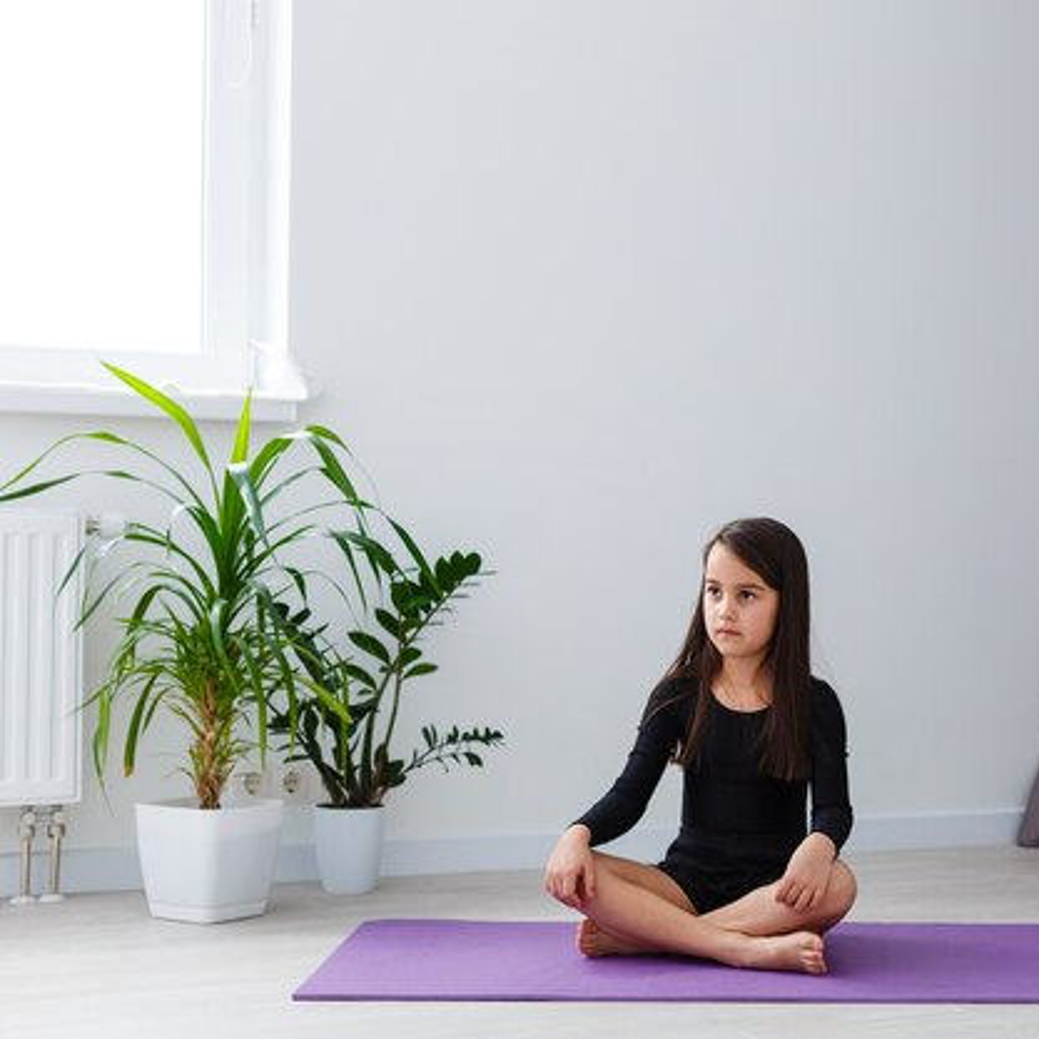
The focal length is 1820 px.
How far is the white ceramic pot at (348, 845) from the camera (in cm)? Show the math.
Edge pixels: (348, 808), (348, 895)
Physical size ≈ 14.3 cm
Size in pixels = 895 − 808 = 87 px
Depth = focal length × physical size / size in pixels = 1820 × 14.3 / 87 = 299.1 cm
